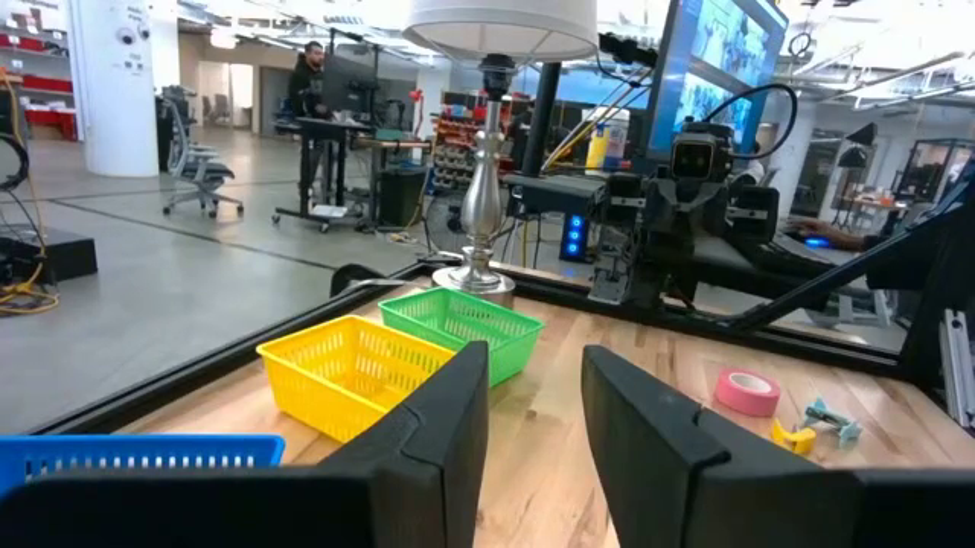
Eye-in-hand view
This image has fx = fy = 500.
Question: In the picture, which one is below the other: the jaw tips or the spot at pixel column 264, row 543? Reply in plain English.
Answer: In the picture, the spot at pixel column 264, row 543 is below the jaw tips.

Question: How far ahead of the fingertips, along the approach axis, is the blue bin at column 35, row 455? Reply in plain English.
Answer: Around 13.3 cm to go.

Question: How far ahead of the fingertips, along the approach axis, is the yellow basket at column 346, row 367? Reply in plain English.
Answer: Around 34.8 cm to go.

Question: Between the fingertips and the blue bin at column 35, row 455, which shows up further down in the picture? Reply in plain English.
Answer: In the picture, the blue bin at column 35, row 455 appears further down.

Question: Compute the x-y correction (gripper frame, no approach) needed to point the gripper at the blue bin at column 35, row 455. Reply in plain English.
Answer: To line the gripper up with the blue bin at column 35, row 455 in its own frame, it should move 27.3 cm to the left and 13.5 cm down.

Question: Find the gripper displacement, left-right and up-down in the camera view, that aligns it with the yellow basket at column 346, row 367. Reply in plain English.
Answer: Adjust 16.0 cm to the left and 20.1 cm down.

